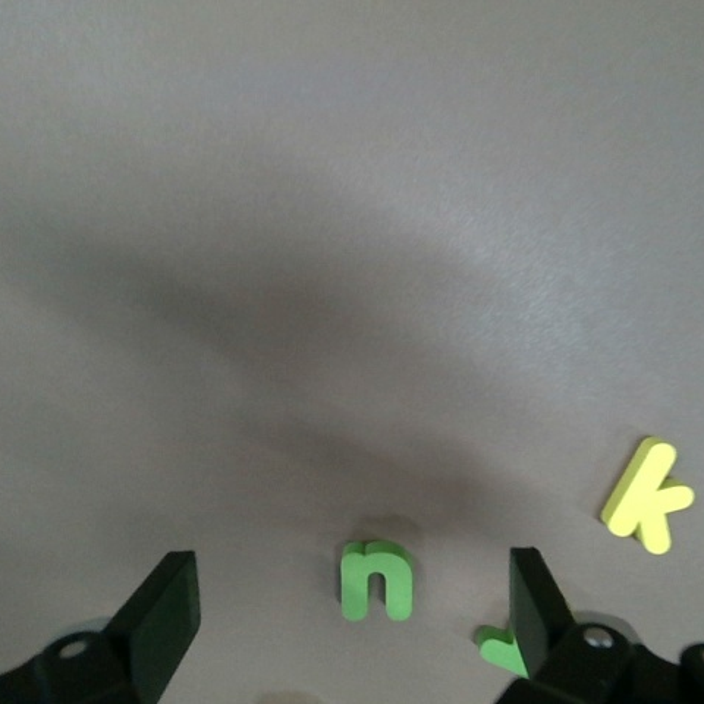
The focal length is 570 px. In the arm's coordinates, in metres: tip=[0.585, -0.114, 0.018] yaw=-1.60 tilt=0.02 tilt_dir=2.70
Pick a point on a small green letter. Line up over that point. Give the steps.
Small green letter: at (383, 558)
Going straight down, the gripper lands at: (358, 526)
Offset right in the image ≈ 0.008 m
Offset up in the image ≈ -0.008 m
Image right, in the arm's axes = (cos(yaw), sin(yaw)) = (cos(-1.60), sin(-1.60)) = (-0.029, -1.000)
Image up, in the arm's axes = (-sin(yaw), cos(yaw)) = (1.000, -0.029)
Move = offset right × image right + offset up × image up = 0.008 × (-0.029, -1.000) + (-0.008) × (1.000, -0.029) = (-0.008, -0.008) m
New position = tip + move = (0.585, -0.114) + (-0.008, -0.008) = (0.577, -0.122) m
Distance to move = √((-0.008)² + (-0.008)²) = 0.011 m
Lined up already (within 0.02 m)? 0.011 < 0.02, so yes
